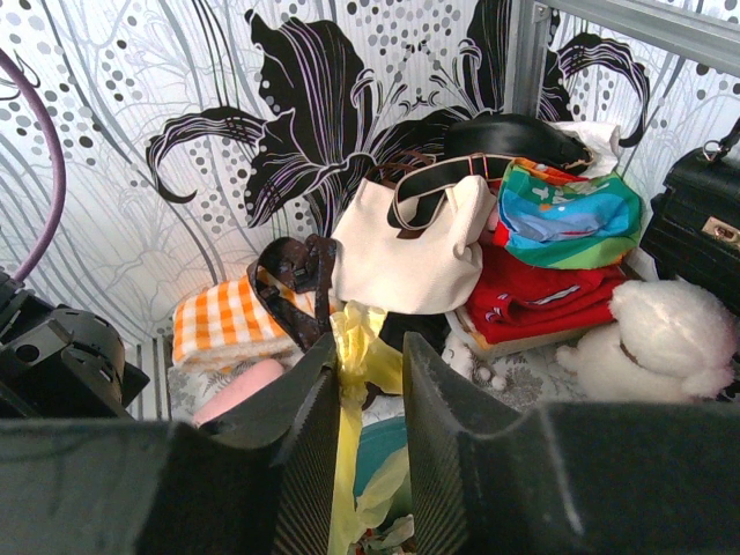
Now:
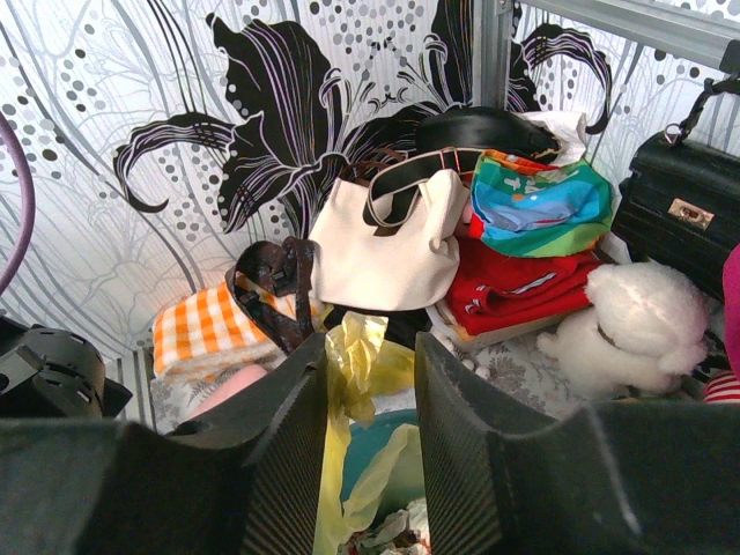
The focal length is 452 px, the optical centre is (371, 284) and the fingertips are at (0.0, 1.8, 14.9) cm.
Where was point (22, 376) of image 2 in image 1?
[51, 349]
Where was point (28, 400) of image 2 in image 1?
[56, 373]
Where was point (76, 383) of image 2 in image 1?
[99, 362]
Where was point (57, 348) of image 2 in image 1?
[81, 328]
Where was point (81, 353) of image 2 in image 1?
[104, 335]
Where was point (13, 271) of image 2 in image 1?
[41, 251]
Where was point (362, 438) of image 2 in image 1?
[379, 438]
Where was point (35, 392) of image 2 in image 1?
[63, 366]
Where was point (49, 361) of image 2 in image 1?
[74, 339]
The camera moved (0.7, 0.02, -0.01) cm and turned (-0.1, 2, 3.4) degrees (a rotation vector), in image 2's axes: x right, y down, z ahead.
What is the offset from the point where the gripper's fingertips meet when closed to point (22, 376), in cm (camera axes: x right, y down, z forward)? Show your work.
Match in image 1: (51, 349)
Lens distortion: small
Without the rotation = (51, 349) rotated by (0.1, -2, -3.4) degrees = (31, 370)
Disparity in x = 31 - 22 = 9 px, too small to triangulate
Depth by eye ≈ 13.7 cm
Right of the camera ≈ -10.8 cm
Down from the camera ≈ 2.9 cm
From the fingertips = (right, down, depth) - fingertips = (-10.8, 2.9, 13.7) - (0.0, 1.8, 14.9) = (-10.8, 1.1, -1.2) cm
Would the fingertips close on that exact spot? no
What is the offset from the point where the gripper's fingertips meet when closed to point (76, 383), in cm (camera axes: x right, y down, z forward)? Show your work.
Match in image 1: (99, 362)
Lens distortion: small
Without the rotation = (99, 362) rotated by (0.1, -2, -3.4) degrees = (82, 380)
Disparity in x = 82 - 76 = 6 px, too small to triangulate
Depth by eye ≈ 19.5 cm
Right of the camera ≈ -12.9 cm
Down from the camera ≈ 4.4 cm
From the fingertips = (right, down, depth) - fingertips = (-12.9, 4.4, 19.5) - (0.0, 1.8, 14.9) = (-12.9, 2.6, 4.6) cm
Would the fingertips close on that exact spot? no
